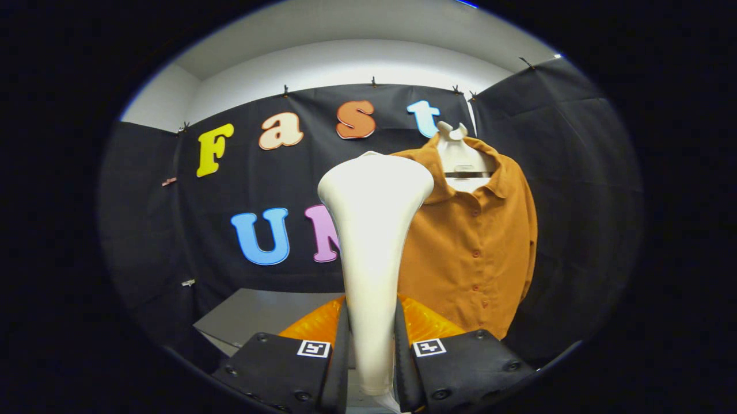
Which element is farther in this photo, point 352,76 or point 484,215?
point 352,76

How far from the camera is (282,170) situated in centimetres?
82.2

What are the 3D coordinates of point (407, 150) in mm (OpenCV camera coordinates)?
(77, -159, 383)

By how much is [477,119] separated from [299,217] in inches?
50.33

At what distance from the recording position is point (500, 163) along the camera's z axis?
0.339m

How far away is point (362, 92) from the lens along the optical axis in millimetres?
858

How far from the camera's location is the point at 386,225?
0.119 metres

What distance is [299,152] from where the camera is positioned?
0.831m

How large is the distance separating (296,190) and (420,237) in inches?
27.27

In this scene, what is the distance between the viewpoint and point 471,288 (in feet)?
1.173

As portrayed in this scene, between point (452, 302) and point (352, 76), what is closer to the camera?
point (452, 302)

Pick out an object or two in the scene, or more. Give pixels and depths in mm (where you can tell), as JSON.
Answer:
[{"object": "white hanger", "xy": [457, 152]}, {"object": "white garment steamer", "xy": [373, 241], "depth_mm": 116}, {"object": "orange-brown buttoned shirt", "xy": [473, 247], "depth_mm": 359}]

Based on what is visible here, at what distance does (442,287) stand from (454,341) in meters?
0.339

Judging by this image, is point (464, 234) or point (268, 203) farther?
point (268, 203)

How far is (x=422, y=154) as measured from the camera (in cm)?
35.4

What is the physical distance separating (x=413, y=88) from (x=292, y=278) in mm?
1446

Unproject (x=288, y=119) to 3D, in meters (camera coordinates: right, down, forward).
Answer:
(-0.444, -0.577, 0.800)

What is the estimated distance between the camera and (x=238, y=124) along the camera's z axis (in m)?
0.738
